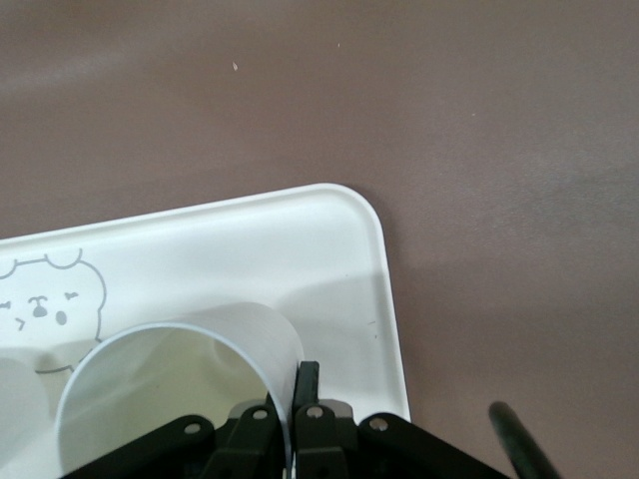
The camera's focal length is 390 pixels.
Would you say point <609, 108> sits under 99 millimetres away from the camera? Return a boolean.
False
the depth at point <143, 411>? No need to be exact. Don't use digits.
One hundred fifty-five millimetres.
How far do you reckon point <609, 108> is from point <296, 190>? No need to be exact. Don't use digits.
One hundred eighty millimetres.
